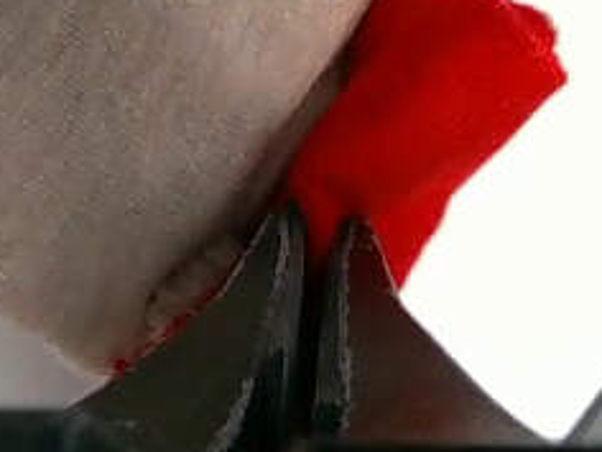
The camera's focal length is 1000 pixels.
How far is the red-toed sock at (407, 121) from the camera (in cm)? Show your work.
True span ~ 2.4 cm
Endpoints: (346, 72), (471, 173)
Span in pixels = sqrt((471 - 346)**2 + (173 - 72)**2) = 161 px
Depth = focal length * true span / span in pixels = 1000 * 2.4 / 161 = 14.9 cm
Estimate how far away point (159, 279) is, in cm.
14.4
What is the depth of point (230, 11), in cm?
14.0
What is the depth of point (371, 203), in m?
0.14
